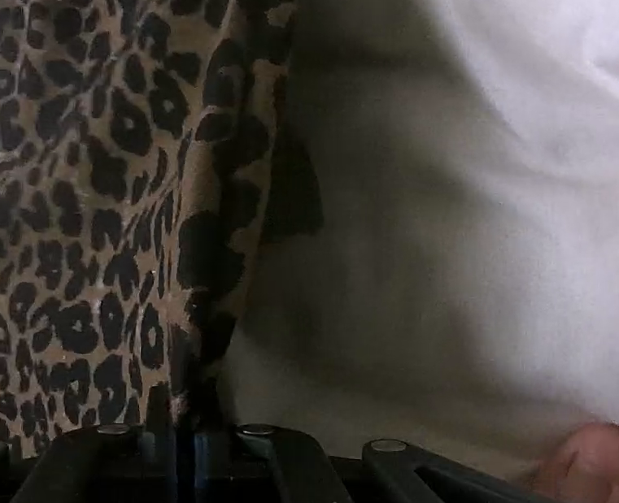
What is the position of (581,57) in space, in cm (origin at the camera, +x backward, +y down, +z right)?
(-13.0, -4.5, 6.7)

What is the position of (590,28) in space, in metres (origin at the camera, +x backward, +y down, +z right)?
(-0.127, -0.052, 0.069)

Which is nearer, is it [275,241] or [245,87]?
[245,87]

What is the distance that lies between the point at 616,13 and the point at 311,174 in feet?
0.329

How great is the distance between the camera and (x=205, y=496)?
92 millimetres

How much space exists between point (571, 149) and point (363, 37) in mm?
73

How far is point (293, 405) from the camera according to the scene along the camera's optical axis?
0.179 metres

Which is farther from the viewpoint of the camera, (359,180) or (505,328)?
(359,180)

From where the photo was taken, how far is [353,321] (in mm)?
169

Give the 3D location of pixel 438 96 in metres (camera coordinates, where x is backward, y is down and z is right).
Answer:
(-0.157, -0.041, 0.036)

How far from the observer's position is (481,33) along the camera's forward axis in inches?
5.86

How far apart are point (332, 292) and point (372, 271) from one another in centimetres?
1.4

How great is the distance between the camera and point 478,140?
149 millimetres

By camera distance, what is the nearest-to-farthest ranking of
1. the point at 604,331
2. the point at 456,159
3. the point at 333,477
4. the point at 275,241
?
the point at 333,477 → the point at 604,331 → the point at 456,159 → the point at 275,241

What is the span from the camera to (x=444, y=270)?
15.2 centimetres

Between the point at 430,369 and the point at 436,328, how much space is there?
0.011 metres

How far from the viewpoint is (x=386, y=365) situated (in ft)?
0.529

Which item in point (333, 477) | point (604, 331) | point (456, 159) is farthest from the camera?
point (456, 159)

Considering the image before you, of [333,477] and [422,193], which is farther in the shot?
[422,193]

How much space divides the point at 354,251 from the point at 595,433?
0.083 metres

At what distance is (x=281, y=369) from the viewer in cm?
18.4

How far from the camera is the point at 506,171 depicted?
0.143m

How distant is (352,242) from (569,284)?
6.4cm
